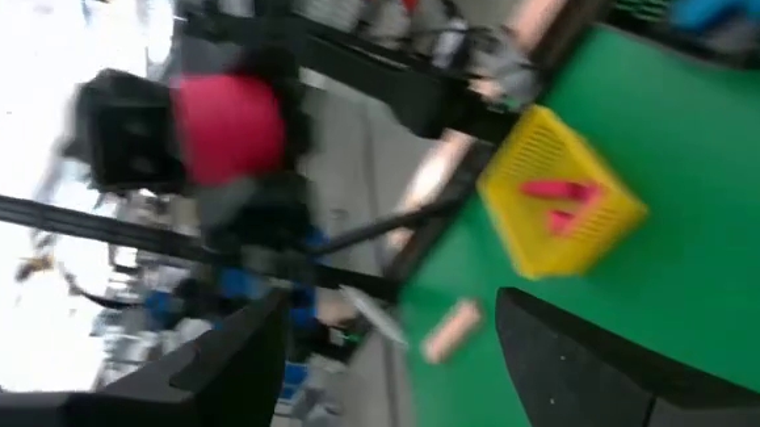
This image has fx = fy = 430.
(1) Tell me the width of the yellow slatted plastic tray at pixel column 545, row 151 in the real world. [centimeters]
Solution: Roughly 16.0 centimeters.
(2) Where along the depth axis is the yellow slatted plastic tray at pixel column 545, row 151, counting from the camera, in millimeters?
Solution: Roughly 467 millimeters from the viewpoint.
